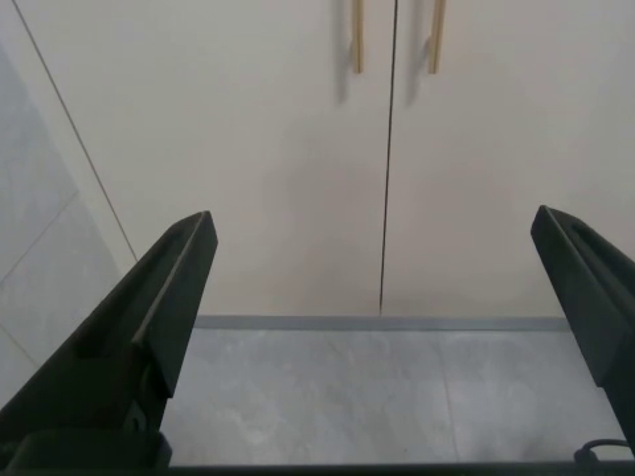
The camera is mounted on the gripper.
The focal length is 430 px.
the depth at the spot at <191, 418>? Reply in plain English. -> Its depth is about 81.8 cm.
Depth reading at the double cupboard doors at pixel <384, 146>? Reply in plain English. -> Depth: 57.0 cm.
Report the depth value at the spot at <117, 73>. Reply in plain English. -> The depth is 51.8 cm.
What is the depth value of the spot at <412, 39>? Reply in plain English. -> The spot at <412, 39> sits about 47.5 cm away.
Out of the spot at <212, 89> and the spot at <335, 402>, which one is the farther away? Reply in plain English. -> The spot at <335, 402> is the farther one.
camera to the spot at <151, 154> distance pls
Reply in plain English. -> Estimated at 59.2 cm.
